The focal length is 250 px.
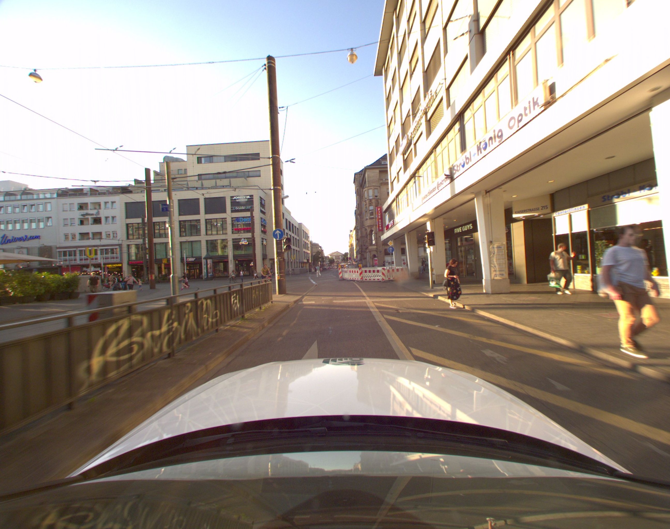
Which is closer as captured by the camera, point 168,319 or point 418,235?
point 168,319

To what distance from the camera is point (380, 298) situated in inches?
433

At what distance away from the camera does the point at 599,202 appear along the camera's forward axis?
897 cm

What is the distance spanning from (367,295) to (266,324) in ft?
20.5

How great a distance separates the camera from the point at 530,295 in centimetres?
896

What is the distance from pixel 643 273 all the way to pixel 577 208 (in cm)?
799

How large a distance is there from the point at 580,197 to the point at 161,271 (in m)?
61.4

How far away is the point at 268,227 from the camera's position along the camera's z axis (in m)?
57.2

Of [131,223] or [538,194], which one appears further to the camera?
[131,223]

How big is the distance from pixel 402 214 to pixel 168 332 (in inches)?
734

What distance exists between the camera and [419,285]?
1576 cm

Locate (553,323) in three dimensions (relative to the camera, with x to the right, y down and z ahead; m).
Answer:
(4.63, 1.29, 5.43)

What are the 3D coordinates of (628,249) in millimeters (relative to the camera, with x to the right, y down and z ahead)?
(4417, -203, 3832)

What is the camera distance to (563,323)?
5.41m

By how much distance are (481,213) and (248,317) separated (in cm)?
954

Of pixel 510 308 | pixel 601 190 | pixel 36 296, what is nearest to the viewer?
pixel 510 308

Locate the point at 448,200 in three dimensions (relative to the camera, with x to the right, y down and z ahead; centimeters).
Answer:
(499, -282, 1151)

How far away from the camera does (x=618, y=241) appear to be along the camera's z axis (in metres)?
3.82

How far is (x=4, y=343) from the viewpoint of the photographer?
2.04 m

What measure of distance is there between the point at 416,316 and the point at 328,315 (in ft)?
8.31

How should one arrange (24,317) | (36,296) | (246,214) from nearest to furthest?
1. (24,317)
2. (36,296)
3. (246,214)

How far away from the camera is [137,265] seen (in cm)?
5476

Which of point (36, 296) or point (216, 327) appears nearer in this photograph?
point (216, 327)
